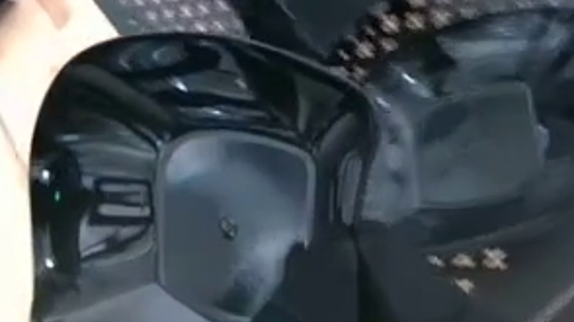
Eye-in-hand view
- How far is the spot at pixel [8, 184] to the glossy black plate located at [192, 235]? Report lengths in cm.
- Around 48.8 cm.
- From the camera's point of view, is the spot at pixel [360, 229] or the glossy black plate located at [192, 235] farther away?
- The glossy black plate located at [192, 235] is more distant.
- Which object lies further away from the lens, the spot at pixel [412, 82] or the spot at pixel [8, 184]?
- It's the spot at pixel [8, 184].
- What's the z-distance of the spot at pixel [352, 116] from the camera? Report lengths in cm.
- 11.4 cm or so.
